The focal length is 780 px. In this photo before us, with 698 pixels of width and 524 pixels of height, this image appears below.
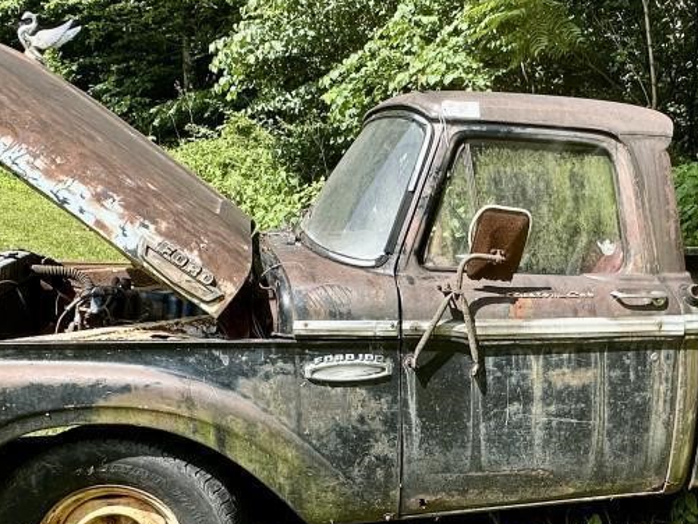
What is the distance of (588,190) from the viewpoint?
292 cm

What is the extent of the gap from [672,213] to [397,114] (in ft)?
3.83

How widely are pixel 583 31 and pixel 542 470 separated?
24.0ft

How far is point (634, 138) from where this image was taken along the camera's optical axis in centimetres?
292

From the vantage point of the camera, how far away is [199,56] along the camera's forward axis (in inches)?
700

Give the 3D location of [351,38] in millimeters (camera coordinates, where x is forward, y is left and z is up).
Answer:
(11028, -68, 3125)

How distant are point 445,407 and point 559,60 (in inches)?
303

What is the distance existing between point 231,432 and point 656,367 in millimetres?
1558

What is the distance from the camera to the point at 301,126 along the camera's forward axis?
1299 cm

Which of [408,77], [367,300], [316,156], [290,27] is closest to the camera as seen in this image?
[367,300]

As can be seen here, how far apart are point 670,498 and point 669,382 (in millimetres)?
932

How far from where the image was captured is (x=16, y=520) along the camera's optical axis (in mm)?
2883

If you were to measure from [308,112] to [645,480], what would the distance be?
10632 millimetres

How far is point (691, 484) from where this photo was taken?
2955 millimetres

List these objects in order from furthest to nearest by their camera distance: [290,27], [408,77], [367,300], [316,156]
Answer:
[316,156], [290,27], [408,77], [367,300]

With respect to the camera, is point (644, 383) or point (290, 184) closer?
point (644, 383)

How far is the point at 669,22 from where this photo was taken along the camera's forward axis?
30.1ft

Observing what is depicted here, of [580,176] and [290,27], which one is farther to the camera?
[290,27]

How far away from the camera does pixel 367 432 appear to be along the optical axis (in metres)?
2.75

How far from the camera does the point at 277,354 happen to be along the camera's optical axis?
2715mm

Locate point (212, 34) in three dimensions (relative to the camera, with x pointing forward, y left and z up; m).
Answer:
(17.42, 2.86, 4.90)

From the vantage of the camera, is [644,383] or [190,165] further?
[190,165]

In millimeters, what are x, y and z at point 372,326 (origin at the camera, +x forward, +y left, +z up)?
(2697, -88, -222)
